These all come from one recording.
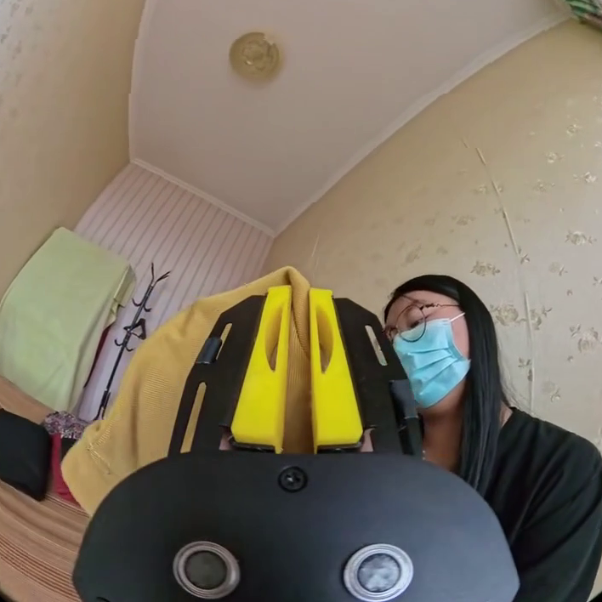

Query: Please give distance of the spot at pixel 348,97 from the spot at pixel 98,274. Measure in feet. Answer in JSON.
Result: {"estimate_ft": 8.2}
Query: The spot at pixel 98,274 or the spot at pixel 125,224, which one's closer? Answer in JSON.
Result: {"estimate": "spot at pixel 98,274"}
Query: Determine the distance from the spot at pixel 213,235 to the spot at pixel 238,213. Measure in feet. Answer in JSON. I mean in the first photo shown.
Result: {"estimate_ft": 1.5}
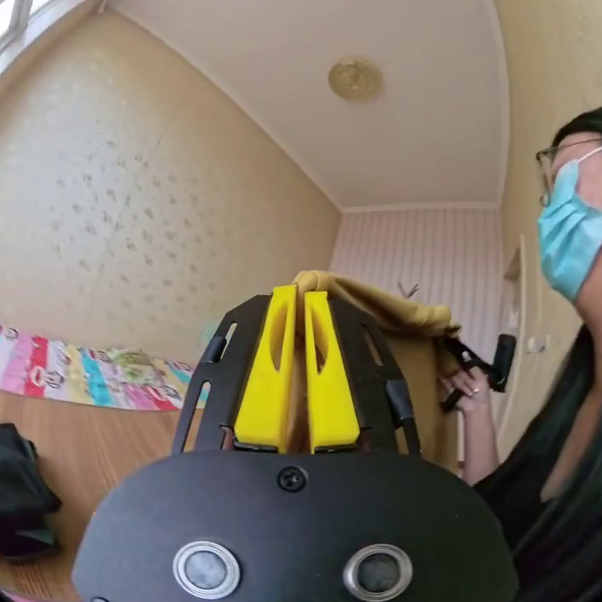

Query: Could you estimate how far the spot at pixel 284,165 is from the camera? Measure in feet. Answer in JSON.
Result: {"estimate_ft": 8.1}
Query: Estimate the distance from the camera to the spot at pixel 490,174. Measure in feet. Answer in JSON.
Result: {"estimate_ft": 5.8}
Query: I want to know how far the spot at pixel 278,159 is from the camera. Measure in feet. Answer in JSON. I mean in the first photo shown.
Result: {"estimate_ft": 6.7}
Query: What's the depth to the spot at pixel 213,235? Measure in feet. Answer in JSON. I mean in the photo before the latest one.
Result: {"estimate_ft": 8.9}
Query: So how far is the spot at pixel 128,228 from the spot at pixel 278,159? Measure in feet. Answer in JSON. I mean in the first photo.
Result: {"estimate_ft": 5.8}
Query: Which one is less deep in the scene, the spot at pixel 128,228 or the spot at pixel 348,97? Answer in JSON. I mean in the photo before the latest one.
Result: {"estimate": "spot at pixel 348,97"}
